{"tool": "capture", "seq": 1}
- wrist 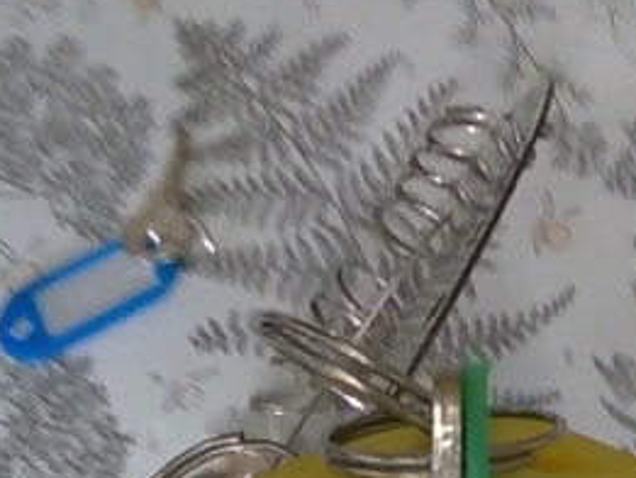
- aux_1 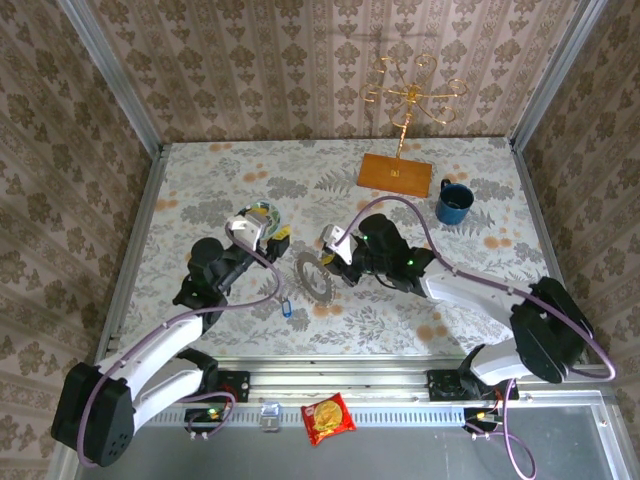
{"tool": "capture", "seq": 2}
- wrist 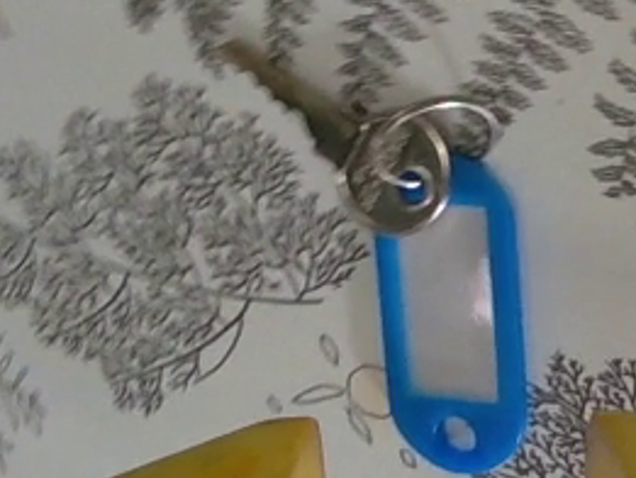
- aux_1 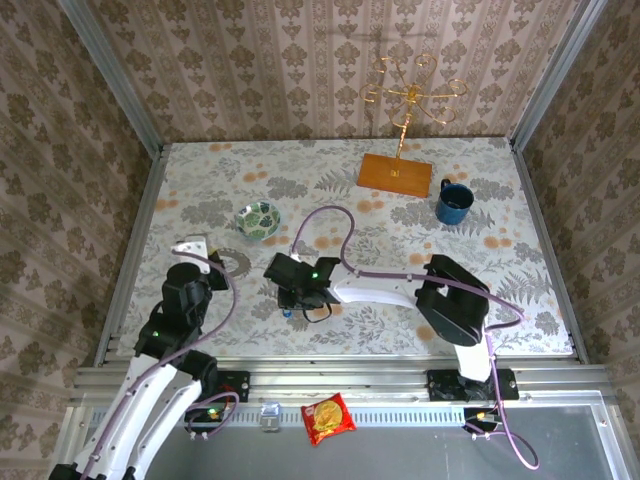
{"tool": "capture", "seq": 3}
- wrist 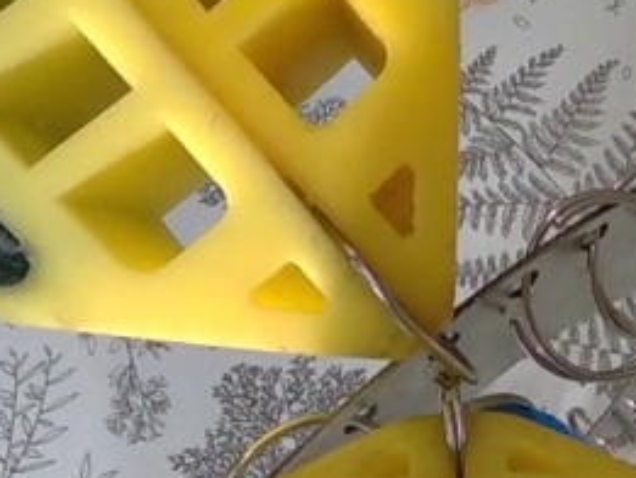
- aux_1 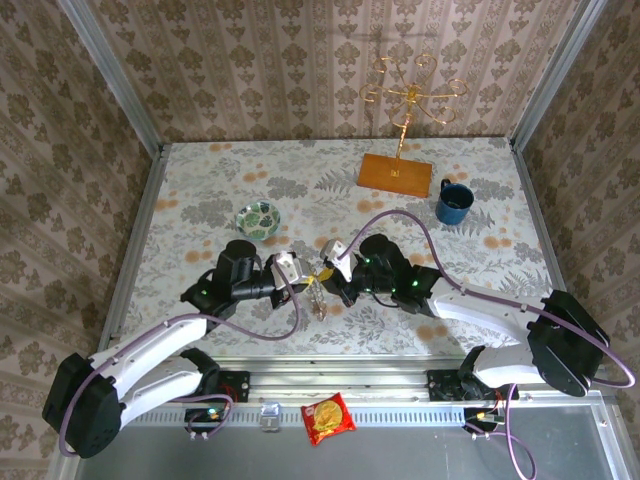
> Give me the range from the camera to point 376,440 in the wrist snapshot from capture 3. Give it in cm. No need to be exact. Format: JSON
{"answer_cm": 9}
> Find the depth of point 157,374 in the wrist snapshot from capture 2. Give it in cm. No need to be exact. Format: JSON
{"answer_cm": 17}
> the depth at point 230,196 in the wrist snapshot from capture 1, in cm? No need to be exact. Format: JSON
{"answer_cm": 27}
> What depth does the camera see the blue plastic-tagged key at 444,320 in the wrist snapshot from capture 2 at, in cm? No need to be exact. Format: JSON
{"answer_cm": 14}
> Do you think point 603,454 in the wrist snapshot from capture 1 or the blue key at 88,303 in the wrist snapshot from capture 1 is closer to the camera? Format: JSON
{"answer": "point 603,454 in the wrist snapshot from capture 1"}
